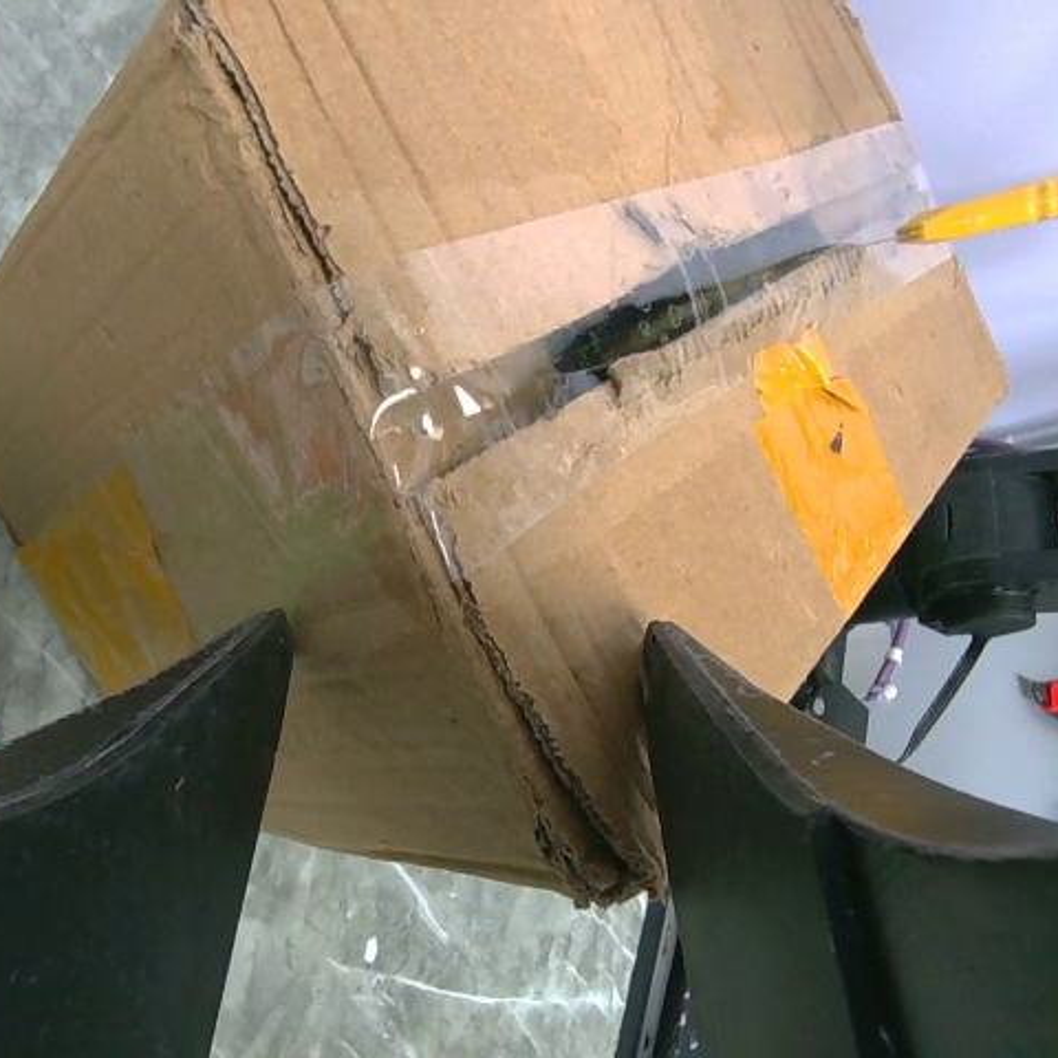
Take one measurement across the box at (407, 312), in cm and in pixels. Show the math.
True size ~ 17.1 cm
Edges: (105, 102), (844, 617)
Size in pixels = sqrt((844 - 105)**2 + (617 - 102)**2) = 901 px
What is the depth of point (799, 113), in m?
0.224
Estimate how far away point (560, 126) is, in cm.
15.8
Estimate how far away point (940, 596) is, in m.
0.428
